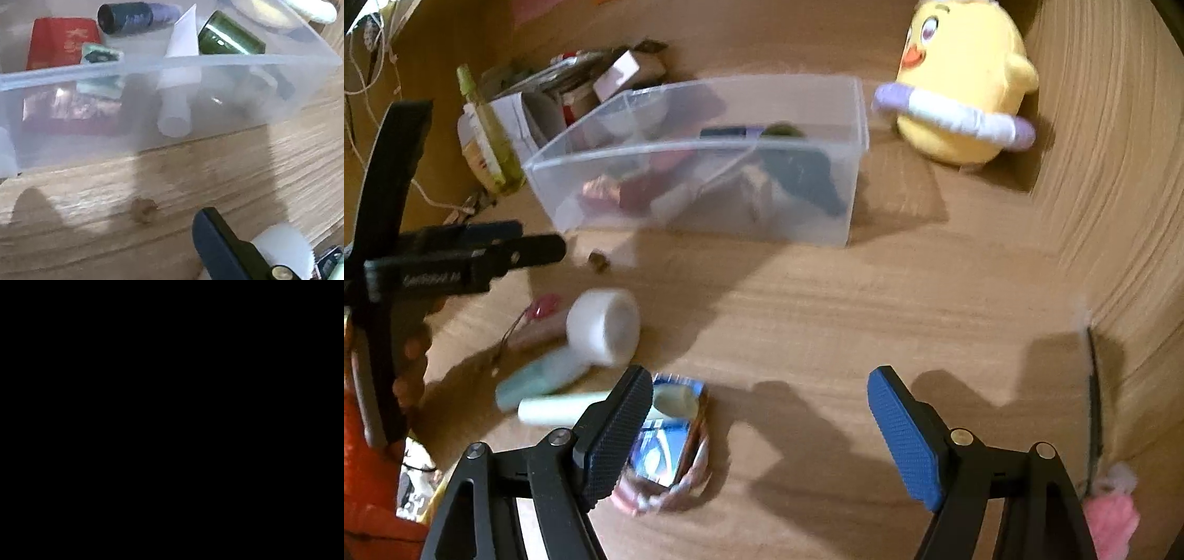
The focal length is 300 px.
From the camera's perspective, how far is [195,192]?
184 mm

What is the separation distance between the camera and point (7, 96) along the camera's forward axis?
0.309 ft

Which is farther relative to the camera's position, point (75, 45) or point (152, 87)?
point (75, 45)

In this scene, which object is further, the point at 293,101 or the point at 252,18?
the point at 252,18

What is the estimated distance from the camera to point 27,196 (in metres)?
0.144

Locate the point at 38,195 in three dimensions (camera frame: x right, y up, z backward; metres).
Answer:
(-0.069, -0.030, -0.146)

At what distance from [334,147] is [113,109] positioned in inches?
9.24

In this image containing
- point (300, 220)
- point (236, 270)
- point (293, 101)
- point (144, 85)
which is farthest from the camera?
point (293, 101)

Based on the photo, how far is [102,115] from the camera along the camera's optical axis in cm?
13.5

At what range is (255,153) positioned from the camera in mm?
223

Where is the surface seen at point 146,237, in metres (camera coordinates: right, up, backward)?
(-0.012, -0.052, -0.155)

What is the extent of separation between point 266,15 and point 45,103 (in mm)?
238

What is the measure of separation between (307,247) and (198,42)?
0.177 metres

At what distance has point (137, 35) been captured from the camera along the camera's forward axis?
0.261 meters

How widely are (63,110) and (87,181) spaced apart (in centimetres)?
5.7

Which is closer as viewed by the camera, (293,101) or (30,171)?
(30,171)

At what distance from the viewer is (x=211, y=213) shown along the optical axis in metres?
0.111

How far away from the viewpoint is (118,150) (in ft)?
0.574

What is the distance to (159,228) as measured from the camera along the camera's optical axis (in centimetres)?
16.1

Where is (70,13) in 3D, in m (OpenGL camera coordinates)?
(-0.087, 0.115, -0.245)

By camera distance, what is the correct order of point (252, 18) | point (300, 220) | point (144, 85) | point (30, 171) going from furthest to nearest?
point (252, 18) → point (300, 220) → point (30, 171) → point (144, 85)

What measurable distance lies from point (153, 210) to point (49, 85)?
0.310ft
